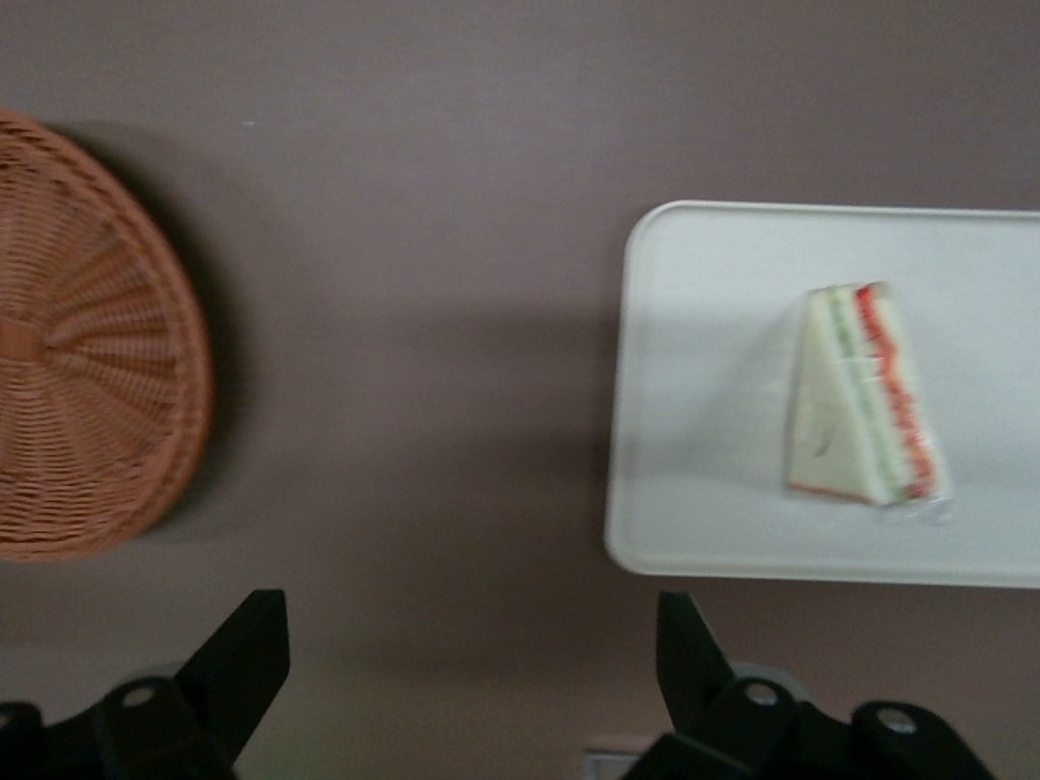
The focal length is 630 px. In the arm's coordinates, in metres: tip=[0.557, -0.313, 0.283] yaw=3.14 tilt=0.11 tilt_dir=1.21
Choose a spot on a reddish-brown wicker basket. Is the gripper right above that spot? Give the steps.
Reddish-brown wicker basket: at (82, 343)
Where the gripper would land: (519, 366)
Offset right in the picture ≈ -0.295 m
Offset up in the picture ≈ 0.022 m
Picture right, in the arm's axes = (cos(yaw), sin(yaw)) = (cos(3.14), sin(3.14)) = (-1.000, 0.002)
Picture up, in the arm's axes = (-sin(yaw), cos(yaw)) = (-0.002, -1.000)
Move = offset right × picture right + offset up × picture up = -0.295 × (-1.000, 0.002) + 0.022 × (-0.002, -1.000) = (0.295, -0.023) m
Target = tip + move = (0.557, -0.313) + (0.295, -0.023) = (0.852, -0.336) m
Length of the move = √(0.295² + (-0.023)²) = 0.296 m
Lined up (within 0.02 m)? 0.296 ≥ 0.02, so no
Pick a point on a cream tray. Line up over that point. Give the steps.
Cream tray: at (715, 327)
Where the gripper would land: (519, 366)
Offset right in the picture ≈ 0.132 m
Offset up in the picture ≈ 0.026 m
Picture right, in the arm's axes = (cos(yaw), sin(yaw)) = (cos(3.14), sin(3.14)) = (-1.000, 0.002)
Picture up, in the arm's axes = (-sin(yaw), cos(yaw)) = (-0.002, -1.000)
Move = offset right × picture right + offset up × picture up = 0.132 × (-1.000, 0.002) + 0.026 × (-0.002, -1.000) = (-0.132, -0.026) m
Target = tip + move = (0.557, -0.313) + (-0.132, -0.026) = (0.425, -0.339) m
Length of the move = √((-0.132)² + (-0.026)²) = 0.135 m
Already lined up (within 0.02 m)? 0.135 ≥ 0.02, so no
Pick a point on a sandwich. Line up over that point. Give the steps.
Sandwich: at (862, 413)
Where the gripper would land: (519, 366)
Offset right in the picture ≈ 0.205 m
Offset up in the picture ≈ -0.017 m
Picture right, in the arm's axes = (cos(yaw), sin(yaw)) = (cos(3.14), sin(3.14)) = (-1.000, 0.002)
Picture up, in the arm's axes = (-sin(yaw), cos(yaw)) = (-0.002, -1.000)
Move = offset right × picture right + offset up × picture up = 0.205 × (-1.000, 0.002) + (-0.017) × (-0.002, -1.000) = (-0.205, 0.017) m
Target = tip + move = (0.557, -0.313) + (-0.205, 0.017) = (0.352, -0.296) m
Length of the move = √((-0.205)² + 0.017²) = 0.206 m
Already lined up (within 0.02 m)? 0.206 ≥ 0.02, so no
